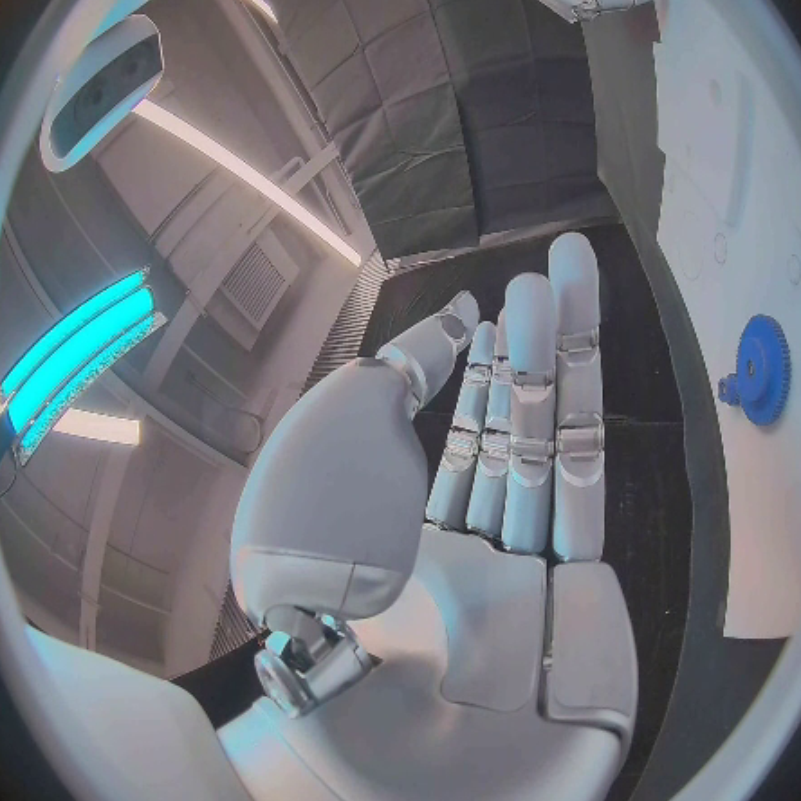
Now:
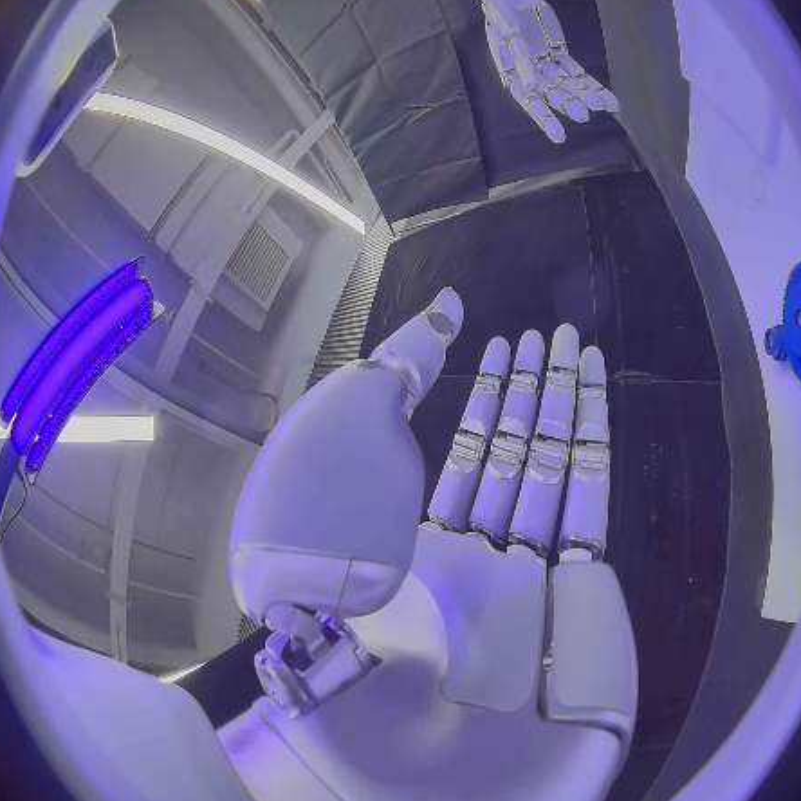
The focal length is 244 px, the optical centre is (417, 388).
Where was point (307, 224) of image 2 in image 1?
[304, 251]
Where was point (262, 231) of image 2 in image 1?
[261, 252]
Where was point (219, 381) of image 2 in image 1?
[206, 395]
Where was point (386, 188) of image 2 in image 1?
[384, 227]
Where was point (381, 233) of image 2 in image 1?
[375, 269]
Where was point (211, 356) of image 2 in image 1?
[201, 369]
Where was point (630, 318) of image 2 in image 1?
[608, 364]
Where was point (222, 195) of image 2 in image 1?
[225, 211]
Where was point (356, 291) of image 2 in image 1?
[347, 322]
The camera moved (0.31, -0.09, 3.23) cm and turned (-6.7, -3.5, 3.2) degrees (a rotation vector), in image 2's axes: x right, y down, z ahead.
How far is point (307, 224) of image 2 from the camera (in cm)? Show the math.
In image 1: (304, 251)
Lens distortion: too large to triangulate
Estimated depth ≈ 161.1 cm
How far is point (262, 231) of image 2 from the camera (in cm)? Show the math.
In image 1: (261, 252)
Lens distortion: too large to triangulate
Estimated depth ≈ 138.3 cm
